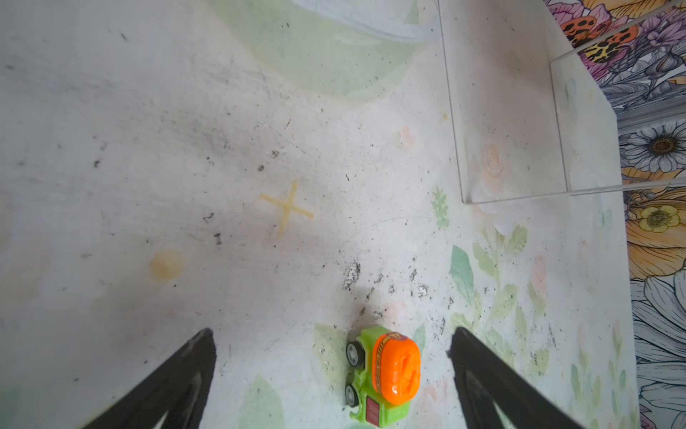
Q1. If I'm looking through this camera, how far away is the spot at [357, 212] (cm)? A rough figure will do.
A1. ~17 centimeters

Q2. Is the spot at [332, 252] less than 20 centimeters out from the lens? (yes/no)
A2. yes

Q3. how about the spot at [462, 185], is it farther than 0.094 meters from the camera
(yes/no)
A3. yes

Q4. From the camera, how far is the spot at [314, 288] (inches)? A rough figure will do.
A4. ~6 inches

